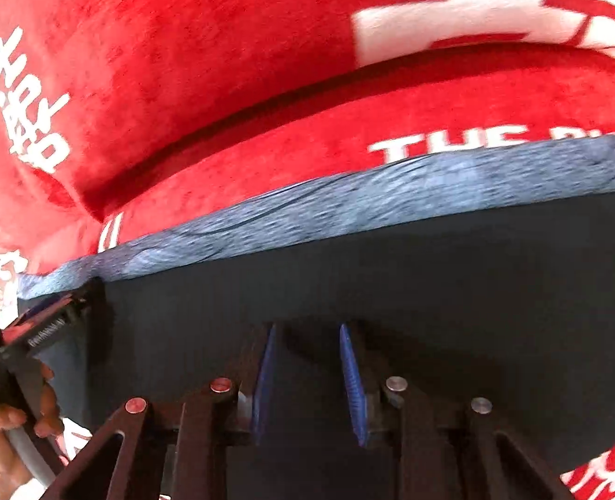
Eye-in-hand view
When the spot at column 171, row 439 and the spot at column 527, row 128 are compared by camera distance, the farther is the spot at column 527, row 128.
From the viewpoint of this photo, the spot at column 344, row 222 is 5 inches away.
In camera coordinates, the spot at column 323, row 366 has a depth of 5 inches.
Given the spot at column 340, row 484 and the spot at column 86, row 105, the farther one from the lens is the spot at column 86, row 105.
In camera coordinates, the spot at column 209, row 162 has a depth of 7 inches.
